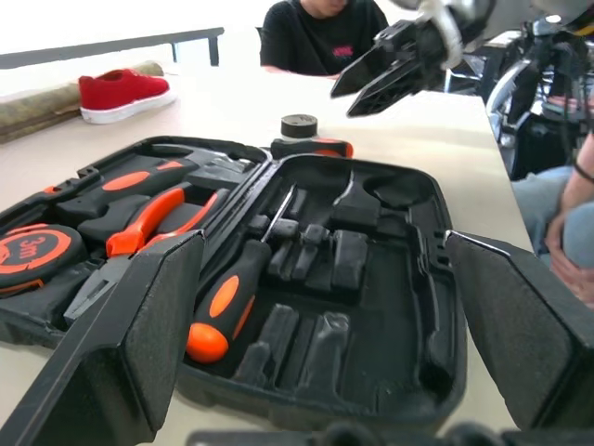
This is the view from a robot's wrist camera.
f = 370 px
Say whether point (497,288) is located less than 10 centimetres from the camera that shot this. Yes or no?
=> yes
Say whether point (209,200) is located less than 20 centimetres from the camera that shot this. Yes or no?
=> no
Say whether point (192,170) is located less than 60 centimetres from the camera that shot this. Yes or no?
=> yes
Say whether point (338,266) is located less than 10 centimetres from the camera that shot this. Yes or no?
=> no
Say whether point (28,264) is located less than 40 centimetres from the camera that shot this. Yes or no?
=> yes
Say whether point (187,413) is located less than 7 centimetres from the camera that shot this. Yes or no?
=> no
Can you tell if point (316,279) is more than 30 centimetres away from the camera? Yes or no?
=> no
